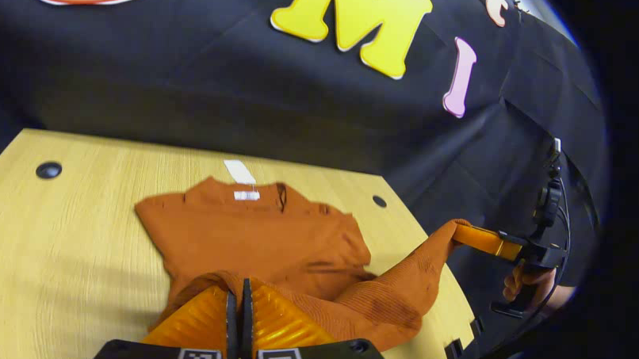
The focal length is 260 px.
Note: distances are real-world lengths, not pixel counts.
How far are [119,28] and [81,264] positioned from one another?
432 millimetres

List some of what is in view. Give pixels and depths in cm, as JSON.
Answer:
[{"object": "wooden table", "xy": [55, 261], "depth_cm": 17.8}, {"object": "rust-orange ribbed garment", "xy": [253, 242], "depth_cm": 38.9}, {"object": "white label", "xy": [241, 194], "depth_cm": 48.3}]

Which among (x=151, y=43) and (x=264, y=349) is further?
(x=151, y=43)

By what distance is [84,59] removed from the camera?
9.71 inches

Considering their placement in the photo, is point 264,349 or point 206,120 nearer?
point 264,349

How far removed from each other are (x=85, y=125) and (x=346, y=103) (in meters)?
0.61

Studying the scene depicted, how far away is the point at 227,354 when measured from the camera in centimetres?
6.4

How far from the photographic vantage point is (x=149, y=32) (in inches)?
11.19

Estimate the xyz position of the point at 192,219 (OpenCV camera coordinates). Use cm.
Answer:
(-19.7, 7.3, 35.8)

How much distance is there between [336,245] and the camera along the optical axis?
469 mm

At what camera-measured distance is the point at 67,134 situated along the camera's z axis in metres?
0.35

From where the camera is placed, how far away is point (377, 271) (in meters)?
0.50

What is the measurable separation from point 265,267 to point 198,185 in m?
0.21

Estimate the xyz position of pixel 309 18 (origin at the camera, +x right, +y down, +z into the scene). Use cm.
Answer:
(0.8, -34.5, 39.7)

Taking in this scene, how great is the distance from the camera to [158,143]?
0.48 meters

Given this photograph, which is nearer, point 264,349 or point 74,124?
point 264,349

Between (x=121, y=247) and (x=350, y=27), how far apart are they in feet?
2.02

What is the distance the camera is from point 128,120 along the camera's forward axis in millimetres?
399
